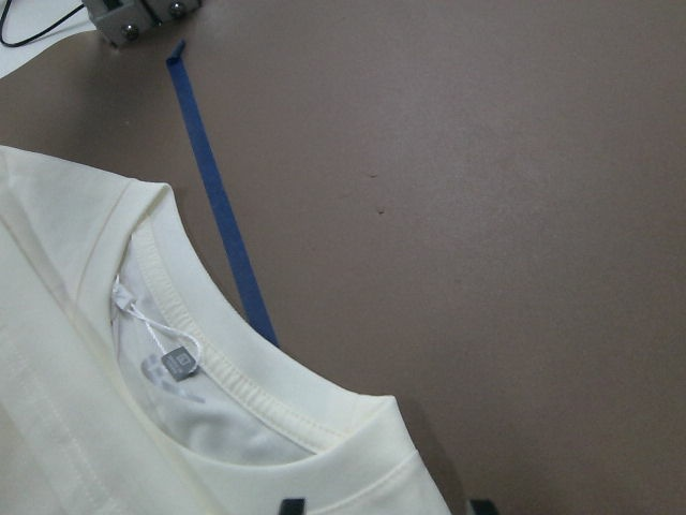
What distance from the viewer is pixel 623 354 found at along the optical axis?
7.74 inches

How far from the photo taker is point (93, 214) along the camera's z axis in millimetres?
275

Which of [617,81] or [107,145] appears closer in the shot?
[617,81]

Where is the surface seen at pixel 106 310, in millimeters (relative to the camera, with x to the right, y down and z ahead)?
(-120, 28, 250)

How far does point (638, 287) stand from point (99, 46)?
344 mm

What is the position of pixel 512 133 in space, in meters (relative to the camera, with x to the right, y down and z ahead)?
(0.083, -0.060, 0.245)

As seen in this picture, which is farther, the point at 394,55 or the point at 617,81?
the point at 394,55

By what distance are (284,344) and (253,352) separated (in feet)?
0.048

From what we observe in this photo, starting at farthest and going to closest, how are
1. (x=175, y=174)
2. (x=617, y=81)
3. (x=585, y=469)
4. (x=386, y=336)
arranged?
1. (x=175, y=174)
2. (x=617, y=81)
3. (x=386, y=336)
4. (x=585, y=469)

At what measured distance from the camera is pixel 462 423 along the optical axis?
198 millimetres

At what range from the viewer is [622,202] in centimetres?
22.0

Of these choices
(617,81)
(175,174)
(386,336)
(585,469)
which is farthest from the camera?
(175,174)

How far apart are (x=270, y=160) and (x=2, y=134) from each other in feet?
0.616

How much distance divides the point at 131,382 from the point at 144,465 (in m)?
0.038

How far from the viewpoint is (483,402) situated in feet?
0.655

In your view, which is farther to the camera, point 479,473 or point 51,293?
point 51,293

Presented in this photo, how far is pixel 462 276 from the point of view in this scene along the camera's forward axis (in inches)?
8.74

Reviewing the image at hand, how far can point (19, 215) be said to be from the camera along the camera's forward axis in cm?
28.9

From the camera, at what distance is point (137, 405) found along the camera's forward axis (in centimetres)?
22.8

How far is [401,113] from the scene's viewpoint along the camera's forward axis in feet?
0.862

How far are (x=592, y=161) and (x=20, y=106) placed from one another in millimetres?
344

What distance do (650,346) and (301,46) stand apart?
23.9 cm

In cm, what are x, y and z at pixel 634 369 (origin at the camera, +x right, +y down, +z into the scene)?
(11.3, 4.5, 19.4)
